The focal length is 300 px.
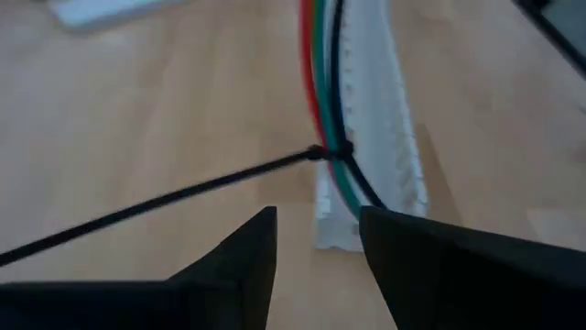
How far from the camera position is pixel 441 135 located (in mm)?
222

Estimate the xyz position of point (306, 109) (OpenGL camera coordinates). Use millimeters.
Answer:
(9, 46, -235)

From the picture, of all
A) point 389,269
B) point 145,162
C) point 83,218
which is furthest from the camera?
point 145,162

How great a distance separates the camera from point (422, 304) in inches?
2.75

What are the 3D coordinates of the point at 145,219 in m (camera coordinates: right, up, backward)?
(-0.091, -0.032, -0.180)

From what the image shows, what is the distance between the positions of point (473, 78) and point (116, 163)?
11.72 inches

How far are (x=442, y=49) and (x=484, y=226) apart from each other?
0.185 metres

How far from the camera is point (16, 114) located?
227 mm

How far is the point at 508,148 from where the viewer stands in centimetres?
21.6

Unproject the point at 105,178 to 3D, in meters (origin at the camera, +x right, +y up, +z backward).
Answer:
(-0.126, -0.007, -0.196)

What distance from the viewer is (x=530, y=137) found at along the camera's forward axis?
223mm

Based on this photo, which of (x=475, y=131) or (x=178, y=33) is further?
(x=178, y=33)

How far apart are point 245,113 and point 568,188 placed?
232 millimetres

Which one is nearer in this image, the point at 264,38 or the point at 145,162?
the point at 145,162

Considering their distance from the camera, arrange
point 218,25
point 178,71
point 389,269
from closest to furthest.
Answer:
point 389,269 → point 178,71 → point 218,25

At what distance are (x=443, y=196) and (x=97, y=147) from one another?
241 mm

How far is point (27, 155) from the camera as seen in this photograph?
0.206 metres

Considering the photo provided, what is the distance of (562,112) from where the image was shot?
0.239m

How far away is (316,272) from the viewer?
0.163 m

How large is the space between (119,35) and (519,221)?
368mm

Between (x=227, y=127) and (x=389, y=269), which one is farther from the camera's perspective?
(x=227, y=127)

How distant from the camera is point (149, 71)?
258 mm

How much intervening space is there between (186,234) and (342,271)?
93mm
